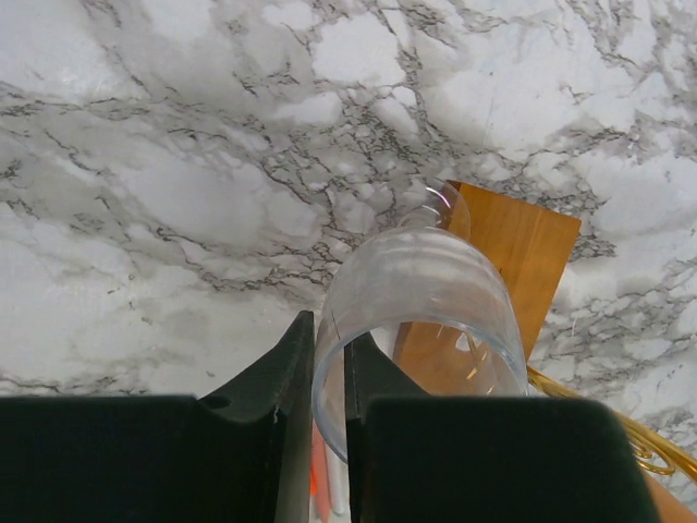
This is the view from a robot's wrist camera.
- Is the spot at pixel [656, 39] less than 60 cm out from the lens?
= yes
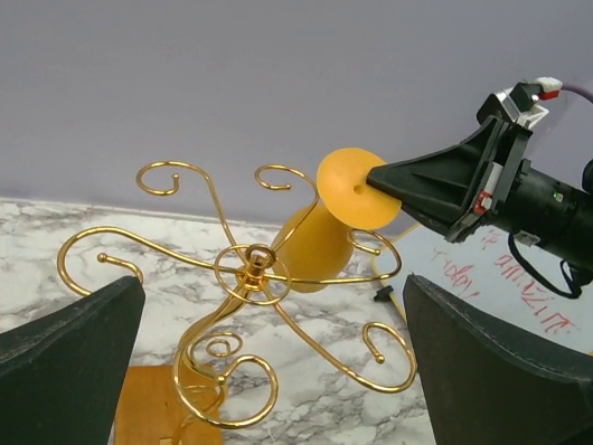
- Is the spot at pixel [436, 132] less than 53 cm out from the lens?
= no
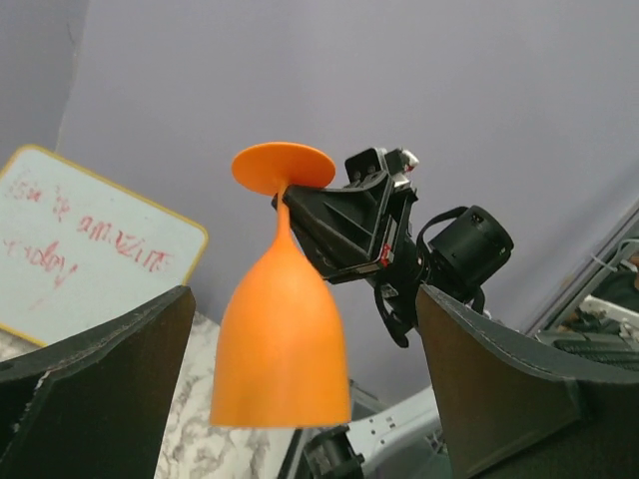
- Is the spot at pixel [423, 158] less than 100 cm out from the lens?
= yes
